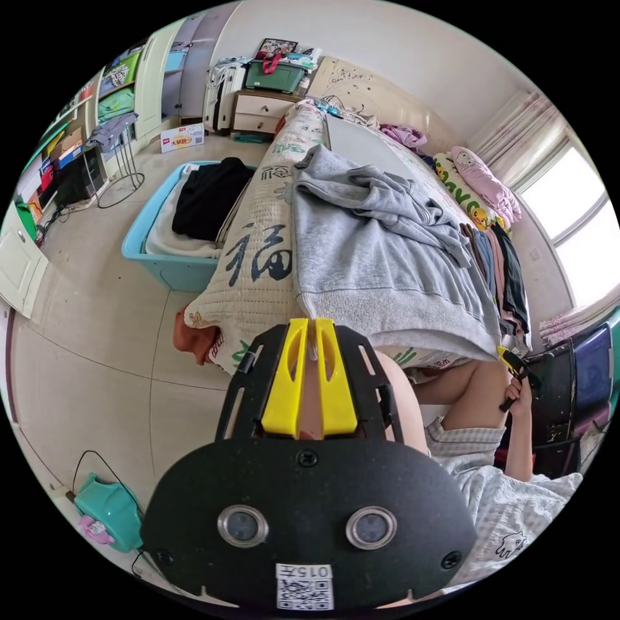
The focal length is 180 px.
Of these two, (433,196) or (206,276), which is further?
(433,196)

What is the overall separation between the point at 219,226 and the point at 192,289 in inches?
11.93

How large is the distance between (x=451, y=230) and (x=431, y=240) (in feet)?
0.473

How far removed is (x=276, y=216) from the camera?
0.913ft

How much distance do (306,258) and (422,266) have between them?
0.267 meters

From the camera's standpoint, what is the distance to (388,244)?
32.1cm

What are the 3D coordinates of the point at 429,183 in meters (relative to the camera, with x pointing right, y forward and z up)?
(0.811, 0.883, 0.903)

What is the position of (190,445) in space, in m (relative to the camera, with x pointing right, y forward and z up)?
(-0.480, 0.504, -0.513)

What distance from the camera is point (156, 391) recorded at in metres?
0.529

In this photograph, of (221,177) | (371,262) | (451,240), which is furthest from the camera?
(221,177)

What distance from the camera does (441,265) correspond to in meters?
0.382

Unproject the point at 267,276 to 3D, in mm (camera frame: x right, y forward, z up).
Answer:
(-61, 240, 53)

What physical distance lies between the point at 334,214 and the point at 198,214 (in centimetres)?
51.7

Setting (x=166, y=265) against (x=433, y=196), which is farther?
(x=433, y=196)

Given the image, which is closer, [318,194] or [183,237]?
[318,194]

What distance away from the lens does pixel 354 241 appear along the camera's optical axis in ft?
0.937

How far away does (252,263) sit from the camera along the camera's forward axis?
24.7 centimetres

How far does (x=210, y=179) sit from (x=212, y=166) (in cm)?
13.0

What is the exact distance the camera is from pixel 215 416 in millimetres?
581

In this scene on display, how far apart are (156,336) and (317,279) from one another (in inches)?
30.38

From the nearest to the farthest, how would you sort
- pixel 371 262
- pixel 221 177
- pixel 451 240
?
pixel 371 262, pixel 451 240, pixel 221 177

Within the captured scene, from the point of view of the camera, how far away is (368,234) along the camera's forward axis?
30.2cm

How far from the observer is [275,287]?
9.33 inches
